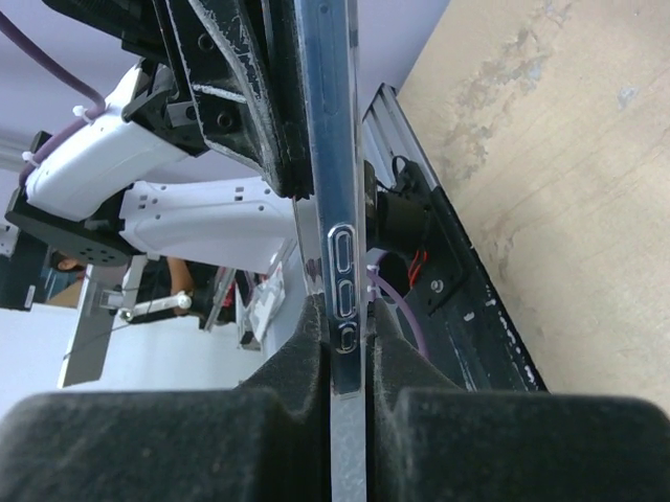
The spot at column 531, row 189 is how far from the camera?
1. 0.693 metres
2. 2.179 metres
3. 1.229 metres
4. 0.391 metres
4. 0.391 metres
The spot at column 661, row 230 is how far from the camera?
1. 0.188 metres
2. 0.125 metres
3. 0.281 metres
3. 0.281 metres
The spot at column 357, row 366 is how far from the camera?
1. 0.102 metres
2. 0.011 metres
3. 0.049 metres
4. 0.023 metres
1. 0.102 metres
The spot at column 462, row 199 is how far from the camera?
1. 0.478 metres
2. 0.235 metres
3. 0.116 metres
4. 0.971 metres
1. 0.478 metres
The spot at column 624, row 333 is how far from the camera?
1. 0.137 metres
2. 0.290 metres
2. 0.290 metres
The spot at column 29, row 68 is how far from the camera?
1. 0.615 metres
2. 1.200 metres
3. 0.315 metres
1. 0.615 metres
